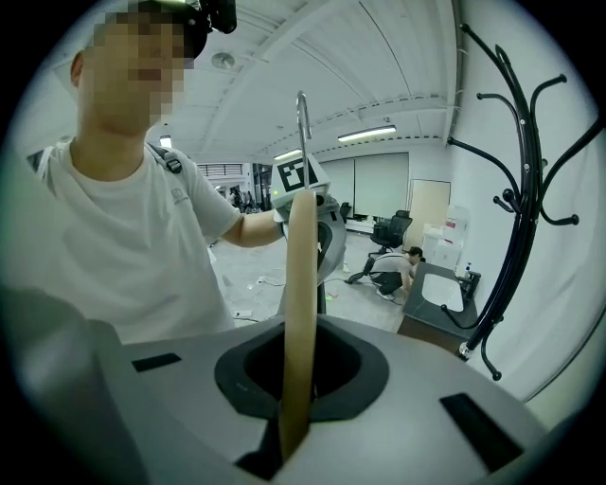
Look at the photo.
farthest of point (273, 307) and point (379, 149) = point (379, 149)
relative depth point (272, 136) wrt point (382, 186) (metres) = -0.61
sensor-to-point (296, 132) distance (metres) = 2.76
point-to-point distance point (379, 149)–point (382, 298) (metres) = 3.64
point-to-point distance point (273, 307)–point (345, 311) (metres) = 0.89
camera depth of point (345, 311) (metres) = 1.59
